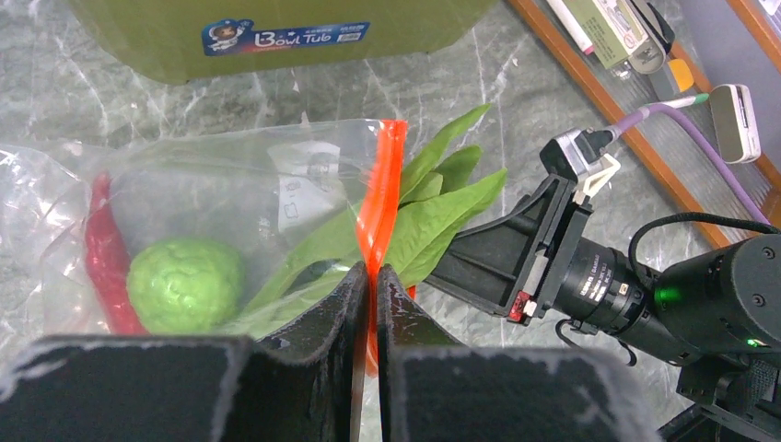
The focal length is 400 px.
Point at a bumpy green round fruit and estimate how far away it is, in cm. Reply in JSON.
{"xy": [185, 276], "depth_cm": 27.0}
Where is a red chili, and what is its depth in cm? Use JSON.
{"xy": [107, 250], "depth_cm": 29.2}
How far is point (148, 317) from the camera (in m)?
0.278
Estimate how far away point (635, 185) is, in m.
0.498
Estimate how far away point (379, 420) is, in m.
0.057
